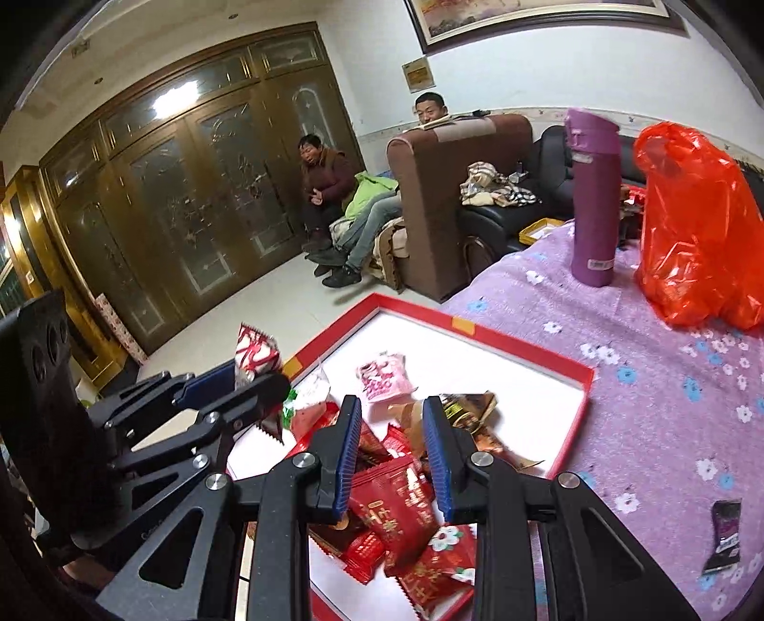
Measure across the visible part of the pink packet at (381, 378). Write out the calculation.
Actual size ~ 4.1 cm
Edge pixels: (362, 385), (406, 370)
Apparent size = sqrt((406 - 362)**2 + (385 - 370)**2) = 46 px
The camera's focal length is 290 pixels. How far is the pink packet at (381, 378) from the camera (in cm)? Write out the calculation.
Distance = focal length * actual size / apparent size = 290 * 4.1 / 46 = 25.8 cm
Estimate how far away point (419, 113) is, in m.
1.37
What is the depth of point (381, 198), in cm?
178.8
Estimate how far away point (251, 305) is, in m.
2.40
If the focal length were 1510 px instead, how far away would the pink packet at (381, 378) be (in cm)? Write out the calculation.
Distance = focal length * actual size / apparent size = 1510 * 4.1 / 46 = 134.6 cm
